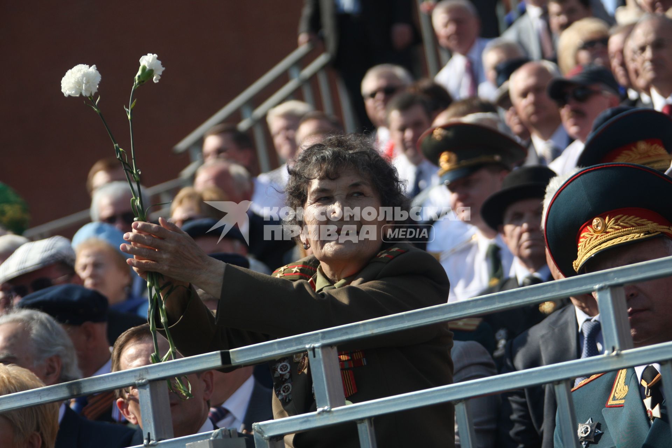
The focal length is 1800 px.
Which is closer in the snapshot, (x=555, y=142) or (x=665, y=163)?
(x=665, y=163)

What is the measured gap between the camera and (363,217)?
5.87 meters

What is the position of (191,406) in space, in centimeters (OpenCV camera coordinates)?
(-57, 72, 713)

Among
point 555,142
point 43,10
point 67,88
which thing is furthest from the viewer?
point 43,10

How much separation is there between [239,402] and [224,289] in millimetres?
3401

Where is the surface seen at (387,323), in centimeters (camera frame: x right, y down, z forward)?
(12, 24, 434)

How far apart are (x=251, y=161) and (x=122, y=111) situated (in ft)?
31.7

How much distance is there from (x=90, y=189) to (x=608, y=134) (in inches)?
372

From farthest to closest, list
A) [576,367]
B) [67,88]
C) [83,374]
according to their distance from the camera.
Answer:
[83,374]
[67,88]
[576,367]

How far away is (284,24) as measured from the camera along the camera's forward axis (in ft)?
84.4

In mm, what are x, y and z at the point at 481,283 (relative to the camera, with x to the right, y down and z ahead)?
(883, 363, 10977)

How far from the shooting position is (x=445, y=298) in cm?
584

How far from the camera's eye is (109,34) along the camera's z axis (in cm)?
2537

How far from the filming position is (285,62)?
67.4ft

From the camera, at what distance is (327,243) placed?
230 inches

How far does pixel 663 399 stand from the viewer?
198 inches

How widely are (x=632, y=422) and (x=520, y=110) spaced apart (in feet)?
26.9

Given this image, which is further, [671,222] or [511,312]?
[511,312]

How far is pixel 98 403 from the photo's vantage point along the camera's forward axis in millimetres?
8914

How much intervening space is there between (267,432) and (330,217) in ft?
4.65

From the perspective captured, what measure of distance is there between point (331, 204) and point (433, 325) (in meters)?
0.72

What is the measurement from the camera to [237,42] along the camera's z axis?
25.7 m
